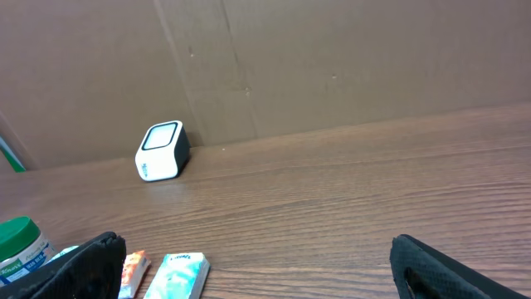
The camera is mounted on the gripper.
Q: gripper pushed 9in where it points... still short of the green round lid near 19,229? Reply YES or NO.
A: NO
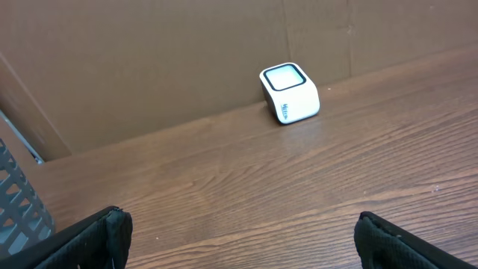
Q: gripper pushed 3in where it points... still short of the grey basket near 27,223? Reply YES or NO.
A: YES
